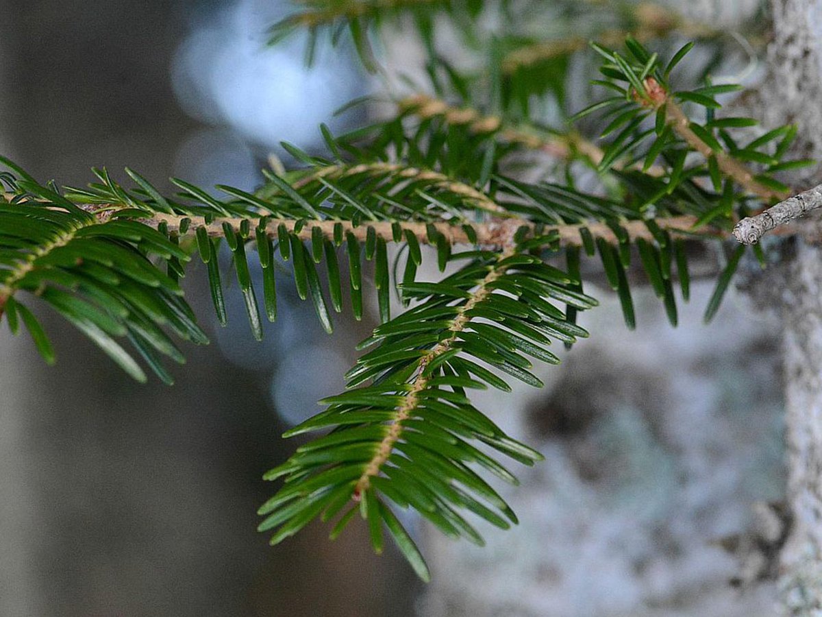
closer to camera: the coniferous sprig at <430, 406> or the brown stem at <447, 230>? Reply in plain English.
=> For the coniferous sprig at <430, 406> versus the brown stem at <447, 230>, closer to the camera is the coniferous sprig.
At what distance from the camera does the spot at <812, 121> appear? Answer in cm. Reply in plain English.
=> Looking through the camera, the spot at <812, 121> is about 26.5 centimeters away.
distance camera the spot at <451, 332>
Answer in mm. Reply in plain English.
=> The spot at <451, 332> lies at roughly 217 millimeters from the camera.
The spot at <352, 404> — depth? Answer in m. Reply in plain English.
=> The depth of the spot at <352, 404> is 0.206 meters.
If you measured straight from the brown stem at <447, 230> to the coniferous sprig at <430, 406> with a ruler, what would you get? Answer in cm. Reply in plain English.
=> The distance from the brown stem at <447, 230> to the coniferous sprig at <430, 406> is 6.5 centimeters.
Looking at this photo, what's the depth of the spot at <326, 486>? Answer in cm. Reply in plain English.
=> The camera sees the spot at <326, 486> at a depth of 18.7 centimeters.
